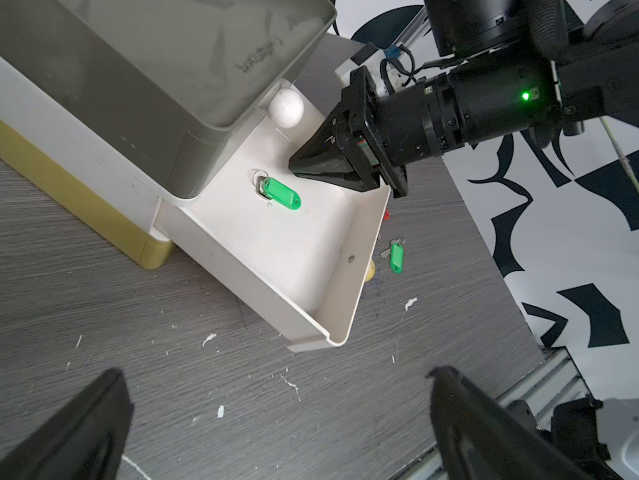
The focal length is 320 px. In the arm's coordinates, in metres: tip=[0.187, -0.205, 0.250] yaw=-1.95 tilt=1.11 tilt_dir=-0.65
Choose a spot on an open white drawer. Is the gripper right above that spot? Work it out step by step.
Open white drawer: pixel (283, 253)
Going straight down, the gripper lands at: (143, 414)
Gap right in the image ≈ 0.094 m
Gap up in the image ≈ 0.127 m
Image right, in the arm's axes = (cos(yaw), sin(yaw)) = (cos(-1.95), sin(-1.95)) = (-0.370, -0.929)
Image up, in the arm's axes = (-sin(yaw), cos(yaw)) = (0.929, -0.370)
Move = gap right × image right + gap up × image up = 0.094 × (-0.370, -0.929) + 0.127 × (0.929, -0.370) = (0.083, -0.134) m
Goal = tip + move = (0.187, -0.205) + (0.083, -0.134) = (0.270, -0.339) m
Length of the move = √(0.083² + (-0.134)²) = 0.158 m
Lined up (within 0.02 m)? 0.158 ≥ 0.02, so no
